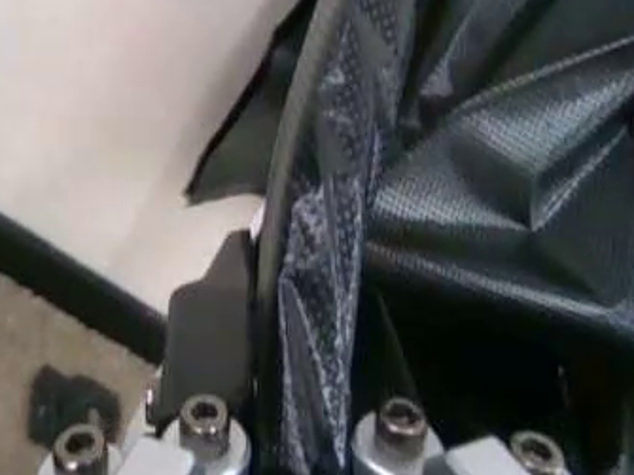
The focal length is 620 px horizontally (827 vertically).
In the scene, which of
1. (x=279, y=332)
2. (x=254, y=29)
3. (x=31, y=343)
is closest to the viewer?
(x=279, y=332)

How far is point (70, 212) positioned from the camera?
0.512 meters

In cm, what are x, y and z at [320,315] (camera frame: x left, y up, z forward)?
(0.0, -0.9, 9.3)

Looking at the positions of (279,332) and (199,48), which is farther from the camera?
(199,48)

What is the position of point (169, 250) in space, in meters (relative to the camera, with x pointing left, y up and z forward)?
(0.136, -0.009, 0.550)

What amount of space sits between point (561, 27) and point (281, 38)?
0.790 ft

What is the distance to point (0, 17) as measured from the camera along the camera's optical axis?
16.11 inches

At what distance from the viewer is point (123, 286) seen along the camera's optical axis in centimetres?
57.0

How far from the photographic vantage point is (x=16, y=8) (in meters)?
0.406

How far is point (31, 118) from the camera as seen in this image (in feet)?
1.497

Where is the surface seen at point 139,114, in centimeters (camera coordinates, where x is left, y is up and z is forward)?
(13.9, 7.3, 46.8)

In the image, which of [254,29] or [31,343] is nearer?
[254,29]

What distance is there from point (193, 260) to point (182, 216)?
41 mm

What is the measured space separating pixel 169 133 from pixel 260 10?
106mm

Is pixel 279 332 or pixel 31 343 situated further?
pixel 31 343

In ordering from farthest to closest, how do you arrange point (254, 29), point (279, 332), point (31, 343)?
point (31, 343)
point (254, 29)
point (279, 332)

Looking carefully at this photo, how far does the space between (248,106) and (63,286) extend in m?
0.269

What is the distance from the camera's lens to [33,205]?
1.651ft

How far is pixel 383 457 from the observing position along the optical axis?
0.092 meters

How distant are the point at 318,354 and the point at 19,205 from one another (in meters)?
0.486

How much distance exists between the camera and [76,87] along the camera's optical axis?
448 mm

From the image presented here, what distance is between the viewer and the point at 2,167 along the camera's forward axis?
1.568 ft

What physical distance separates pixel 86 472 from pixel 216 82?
1.305 ft
